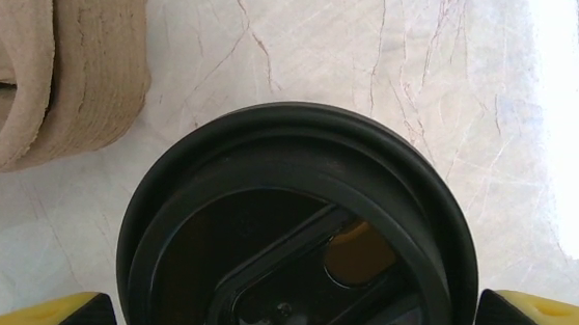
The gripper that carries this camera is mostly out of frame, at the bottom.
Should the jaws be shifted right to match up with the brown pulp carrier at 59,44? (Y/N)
N
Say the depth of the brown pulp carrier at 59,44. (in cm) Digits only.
11.7
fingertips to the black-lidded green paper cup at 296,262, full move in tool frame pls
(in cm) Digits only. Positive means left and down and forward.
(0.0, -1.4, 0.1)
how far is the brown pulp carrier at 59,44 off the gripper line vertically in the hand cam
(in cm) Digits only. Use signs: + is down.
-5.1
